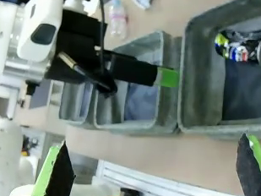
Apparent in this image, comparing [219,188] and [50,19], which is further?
[219,188]

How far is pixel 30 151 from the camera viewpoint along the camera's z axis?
229.8 cm

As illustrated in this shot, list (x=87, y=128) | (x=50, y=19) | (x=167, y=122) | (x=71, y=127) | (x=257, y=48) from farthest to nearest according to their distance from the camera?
(x=71, y=127), (x=87, y=128), (x=167, y=122), (x=257, y=48), (x=50, y=19)

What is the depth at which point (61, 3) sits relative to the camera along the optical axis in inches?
12.54

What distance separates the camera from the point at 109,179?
1189 millimetres

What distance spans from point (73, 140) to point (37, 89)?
1.27m

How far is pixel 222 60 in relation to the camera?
58.7 centimetres

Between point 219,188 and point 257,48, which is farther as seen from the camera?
point 219,188

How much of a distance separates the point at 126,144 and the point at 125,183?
29.2 cm

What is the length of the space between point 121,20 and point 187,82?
50.7cm

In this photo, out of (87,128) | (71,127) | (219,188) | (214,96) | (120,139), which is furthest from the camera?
(71,127)

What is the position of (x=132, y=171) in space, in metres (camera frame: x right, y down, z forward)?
(0.005, 0.256, 1.068)

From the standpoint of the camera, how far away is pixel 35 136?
2.21 m

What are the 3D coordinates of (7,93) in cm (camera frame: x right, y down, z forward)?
(-267.7, -6.4, 639.3)

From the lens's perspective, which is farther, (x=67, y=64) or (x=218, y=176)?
(x=218, y=176)

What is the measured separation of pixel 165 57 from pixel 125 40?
0.37 meters

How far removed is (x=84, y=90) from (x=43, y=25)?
0.90 metres

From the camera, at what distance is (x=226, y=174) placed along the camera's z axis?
530mm

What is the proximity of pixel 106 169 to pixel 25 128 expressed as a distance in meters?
1.47

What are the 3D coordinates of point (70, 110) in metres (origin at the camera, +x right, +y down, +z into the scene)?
(-0.233, 0.050, 1.195)

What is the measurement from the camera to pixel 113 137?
36.37 inches

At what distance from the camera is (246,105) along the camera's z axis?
51.9 centimetres

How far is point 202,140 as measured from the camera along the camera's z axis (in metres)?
0.60
